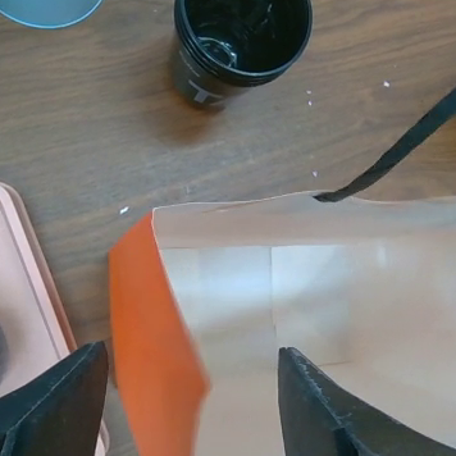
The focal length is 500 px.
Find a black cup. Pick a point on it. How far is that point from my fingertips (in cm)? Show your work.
Where the fingertips would meet: at (190, 354), depth ~ 14.8 cm
Black cup: at (242, 14), depth ~ 37.8 cm
Forward = object depth - fingertip depth = 37.8 - 14.8 = 23.0 cm
Right of the fingertips ~ 2.7 cm
Down from the fingertips ~ -22.0 cm
Distance = sqrt(forward**2 + right**2 + down**2) = sqrt(23.0**2 + 2.7**2 + (-22.0)**2) = 31.9 cm
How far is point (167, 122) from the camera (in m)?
0.413
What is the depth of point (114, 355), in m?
0.383
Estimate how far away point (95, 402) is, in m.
0.134
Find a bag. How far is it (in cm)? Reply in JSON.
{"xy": [263, 281], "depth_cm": 40.8}
